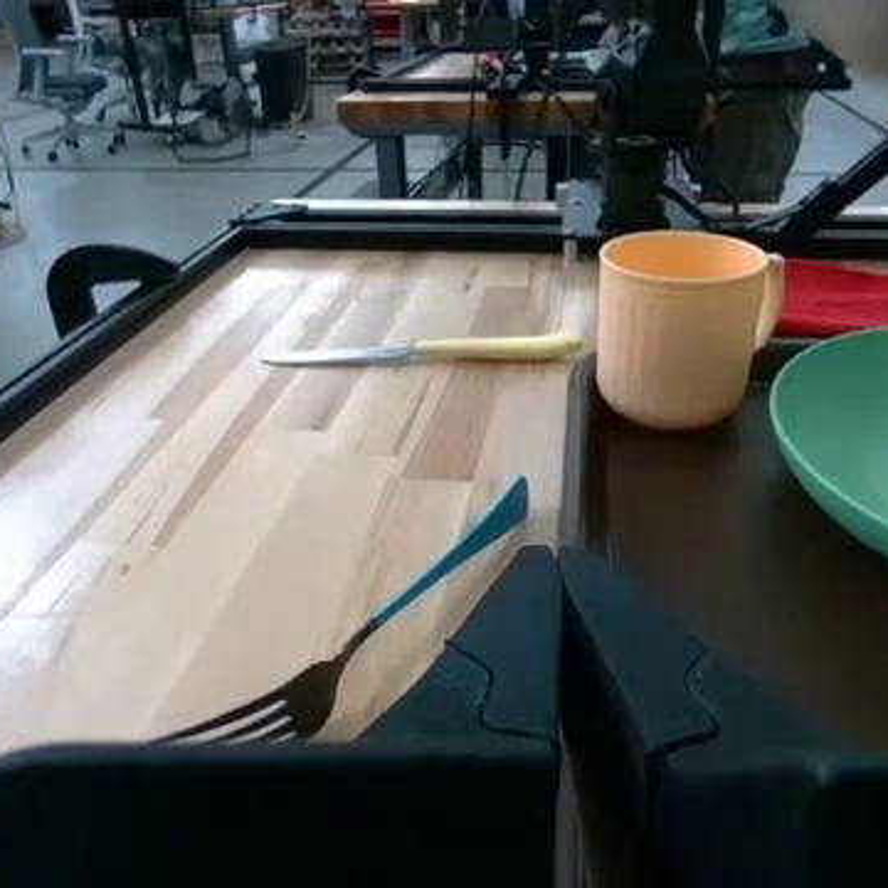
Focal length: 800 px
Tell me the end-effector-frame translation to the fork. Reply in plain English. Should be 3.2 inches to the left, 4.8 inches down and 5.0 inches forward.
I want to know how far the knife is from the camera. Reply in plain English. That's 20.7 inches.
